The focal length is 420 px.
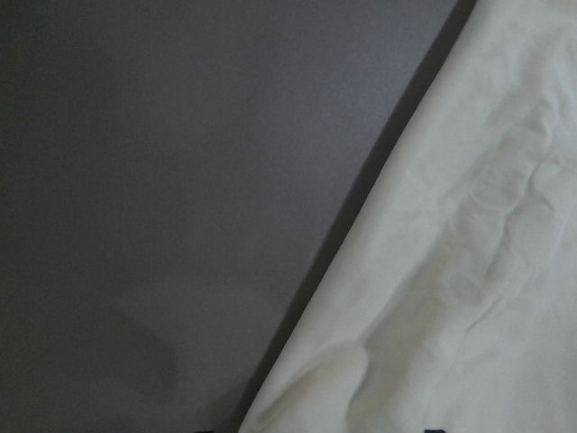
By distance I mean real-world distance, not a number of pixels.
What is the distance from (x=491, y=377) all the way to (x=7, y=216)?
24.3 cm

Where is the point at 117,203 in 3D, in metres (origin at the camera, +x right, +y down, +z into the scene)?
(-0.063, -0.006, 0.155)

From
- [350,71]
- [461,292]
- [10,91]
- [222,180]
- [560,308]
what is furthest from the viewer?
[560,308]

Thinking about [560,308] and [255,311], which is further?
[560,308]

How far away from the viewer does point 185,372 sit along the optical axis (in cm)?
17.0

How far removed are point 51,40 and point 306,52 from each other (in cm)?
9.8

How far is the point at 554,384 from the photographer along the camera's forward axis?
0.841 ft

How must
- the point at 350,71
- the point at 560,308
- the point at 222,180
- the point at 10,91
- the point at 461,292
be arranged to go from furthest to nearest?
the point at 560,308 > the point at 461,292 > the point at 350,71 > the point at 222,180 > the point at 10,91

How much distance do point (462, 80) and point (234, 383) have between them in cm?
18.5

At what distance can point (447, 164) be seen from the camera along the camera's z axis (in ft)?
0.71

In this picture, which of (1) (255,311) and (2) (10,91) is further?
(1) (255,311)

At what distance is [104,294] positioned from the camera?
0.15m

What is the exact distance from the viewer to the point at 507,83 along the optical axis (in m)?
0.23

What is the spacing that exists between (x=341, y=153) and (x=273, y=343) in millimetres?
91

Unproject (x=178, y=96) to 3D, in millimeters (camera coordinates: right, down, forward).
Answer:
(-43, -47, 161)

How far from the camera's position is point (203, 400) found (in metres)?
0.17

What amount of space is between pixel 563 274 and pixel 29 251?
27.7 centimetres

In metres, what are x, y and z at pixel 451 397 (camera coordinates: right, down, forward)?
(0.085, 0.093, 0.219)

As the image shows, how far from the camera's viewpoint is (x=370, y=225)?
20.1 centimetres

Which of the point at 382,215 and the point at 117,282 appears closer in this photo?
the point at 117,282

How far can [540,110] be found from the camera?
9.05 inches

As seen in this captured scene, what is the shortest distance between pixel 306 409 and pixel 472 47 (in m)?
0.20

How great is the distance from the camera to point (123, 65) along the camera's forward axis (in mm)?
152
